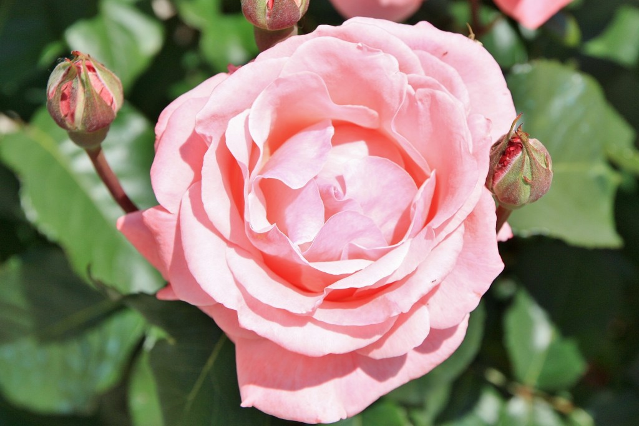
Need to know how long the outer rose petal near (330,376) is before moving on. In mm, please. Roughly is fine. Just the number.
51
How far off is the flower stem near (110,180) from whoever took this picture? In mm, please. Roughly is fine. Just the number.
252
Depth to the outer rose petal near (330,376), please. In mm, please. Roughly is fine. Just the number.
219
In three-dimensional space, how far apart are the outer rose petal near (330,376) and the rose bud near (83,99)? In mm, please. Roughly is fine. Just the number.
88
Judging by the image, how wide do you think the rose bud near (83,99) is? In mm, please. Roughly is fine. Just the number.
18
